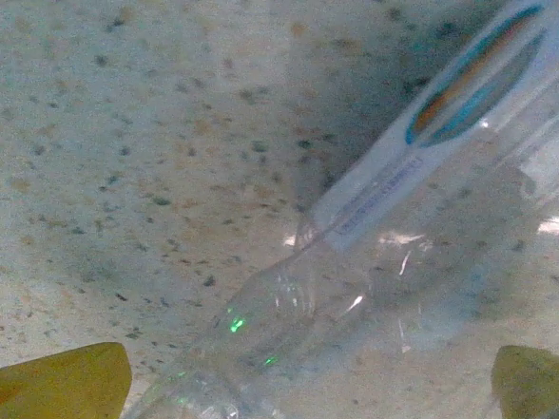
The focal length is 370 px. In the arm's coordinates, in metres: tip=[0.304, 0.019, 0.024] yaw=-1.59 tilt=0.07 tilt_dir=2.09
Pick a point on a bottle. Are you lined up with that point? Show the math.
Bottle: at (373, 314)
Where the gripper would land: (312, 322)
Offset right in the image ≈ 0.016 m
Offset up in the image ≈ 0.004 m
Image right, in the arm's axes = (cos(yaw), sin(yaw)) = (cos(-1.59), sin(-1.59)) = (-0.019, -1.000)
Image up, in the arm's axes = (-sin(yaw), cos(yaw)) = (1.000, -0.019)
Move = offset right × image right + offset up × image up = 0.016 × (-0.019, -1.000) + 0.004 × (1.000, -0.019) = (0.004, -0.016) m
New position = tip + move = (0.304, 0.019) + (0.004, -0.016) = (0.308, 0.003) m
Distance to move = √(0.004² + (-0.016)²) = 0.016 m
Lined up (within 0.02 m)? 0.016 < 0.02, so yes
